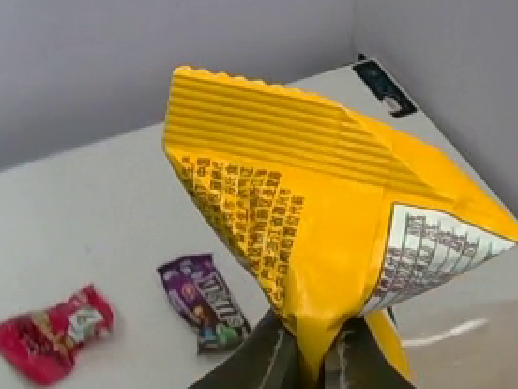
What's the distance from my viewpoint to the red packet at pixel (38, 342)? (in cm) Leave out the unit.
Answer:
65.4
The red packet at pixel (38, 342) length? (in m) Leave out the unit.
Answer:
0.098
